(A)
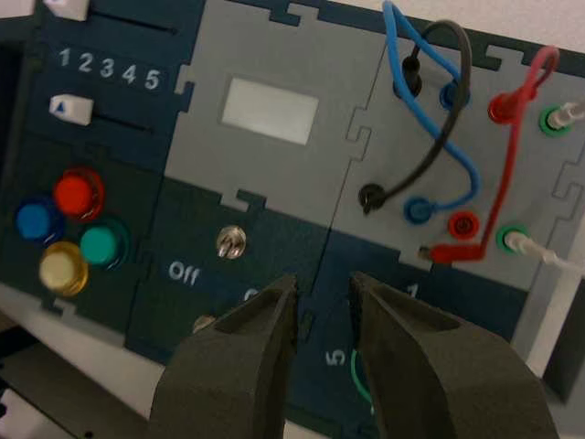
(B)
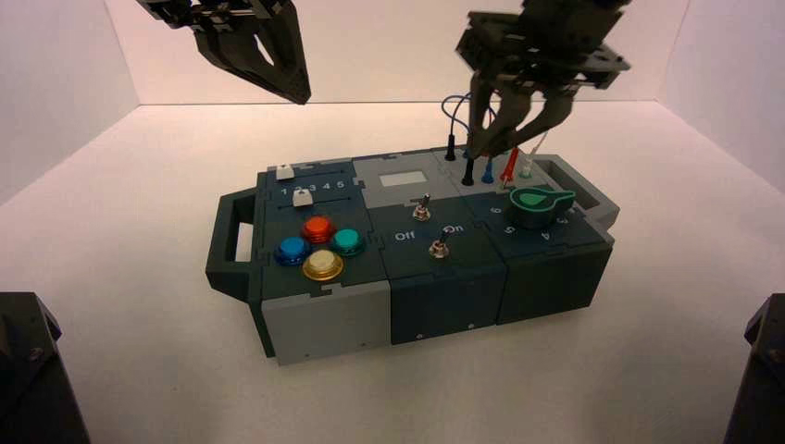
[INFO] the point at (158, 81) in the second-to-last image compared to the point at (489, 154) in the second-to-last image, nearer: the point at (489, 154) in the second-to-last image
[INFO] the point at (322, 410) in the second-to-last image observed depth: 20.6 cm
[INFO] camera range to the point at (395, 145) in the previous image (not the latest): 18.8 cm
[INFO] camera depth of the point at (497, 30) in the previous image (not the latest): 18.5 cm
